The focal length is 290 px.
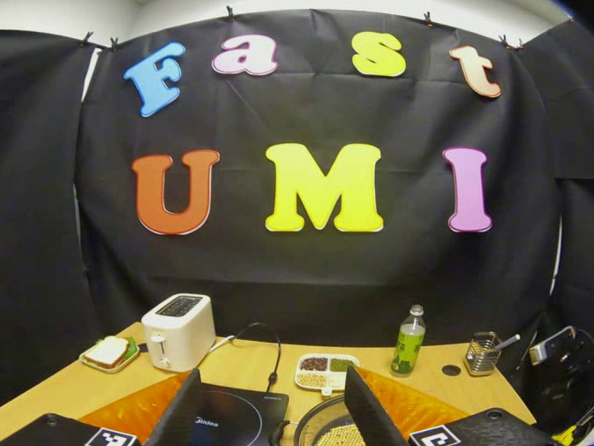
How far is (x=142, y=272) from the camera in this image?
0.826 metres

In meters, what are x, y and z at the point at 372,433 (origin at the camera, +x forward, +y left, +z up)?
(0.083, -0.034, -0.098)

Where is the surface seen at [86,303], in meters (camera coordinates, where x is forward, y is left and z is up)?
(0.774, 0.764, -0.310)

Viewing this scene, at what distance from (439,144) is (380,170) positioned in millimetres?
231

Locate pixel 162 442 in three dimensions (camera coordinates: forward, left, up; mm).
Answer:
(62, 47, -88)

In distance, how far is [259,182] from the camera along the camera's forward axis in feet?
2.668

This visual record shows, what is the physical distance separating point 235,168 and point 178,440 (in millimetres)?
807

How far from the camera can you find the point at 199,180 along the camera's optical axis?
819 mm

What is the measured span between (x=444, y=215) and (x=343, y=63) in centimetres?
63.5

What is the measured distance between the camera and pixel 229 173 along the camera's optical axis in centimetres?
81.8

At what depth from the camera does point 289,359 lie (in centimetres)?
64.5

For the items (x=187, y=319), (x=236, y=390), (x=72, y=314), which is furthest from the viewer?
(x=72, y=314)

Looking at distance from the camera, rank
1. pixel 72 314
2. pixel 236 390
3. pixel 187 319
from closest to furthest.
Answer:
pixel 236 390 → pixel 187 319 → pixel 72 314

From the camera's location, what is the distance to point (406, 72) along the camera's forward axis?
0.772m

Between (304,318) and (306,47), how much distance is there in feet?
3.297

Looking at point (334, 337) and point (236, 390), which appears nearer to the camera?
point (236, 390)

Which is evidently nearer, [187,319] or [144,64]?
[187,319]

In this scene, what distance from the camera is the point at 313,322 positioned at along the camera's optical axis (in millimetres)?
797

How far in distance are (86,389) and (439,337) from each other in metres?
1.021

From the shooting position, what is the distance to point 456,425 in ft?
0.203

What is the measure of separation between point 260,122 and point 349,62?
15.14 inches

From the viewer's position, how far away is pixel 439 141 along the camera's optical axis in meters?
0.776

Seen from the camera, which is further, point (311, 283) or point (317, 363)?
point (311, 283)
